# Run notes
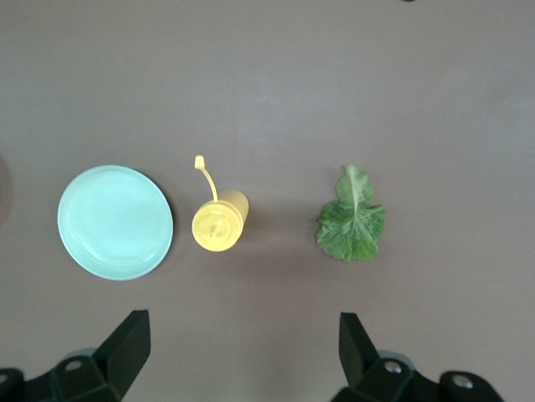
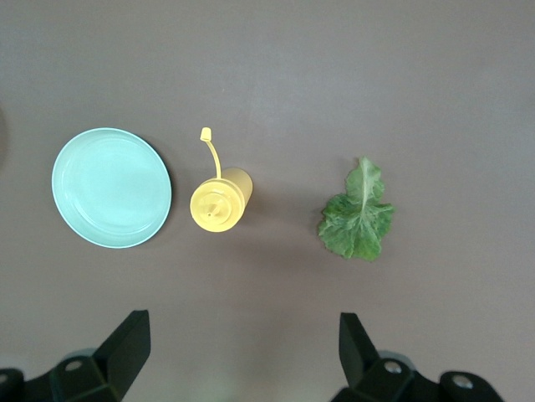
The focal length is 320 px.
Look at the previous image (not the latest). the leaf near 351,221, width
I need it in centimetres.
I'd put it at 10.8 centimeters.

